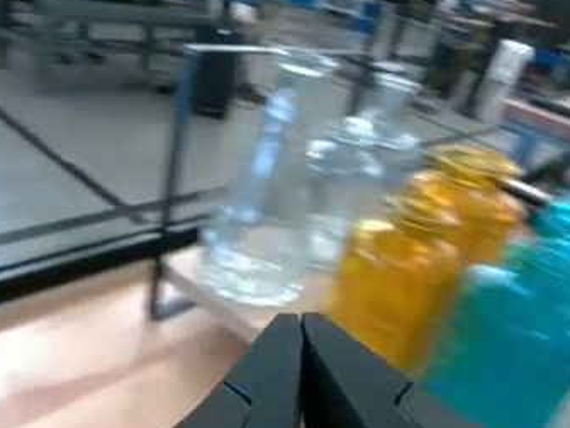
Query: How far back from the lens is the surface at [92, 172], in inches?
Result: Close to 97.6 in.
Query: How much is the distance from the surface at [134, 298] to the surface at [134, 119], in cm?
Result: Looks like 304.5 cm.
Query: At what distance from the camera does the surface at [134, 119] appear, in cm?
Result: Its depth is about 325.9 cm.
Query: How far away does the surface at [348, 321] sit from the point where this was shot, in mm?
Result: It's about 289 mm away.
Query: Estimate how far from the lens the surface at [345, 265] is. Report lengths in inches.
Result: Depth: 11.4 in.
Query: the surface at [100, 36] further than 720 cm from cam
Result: no
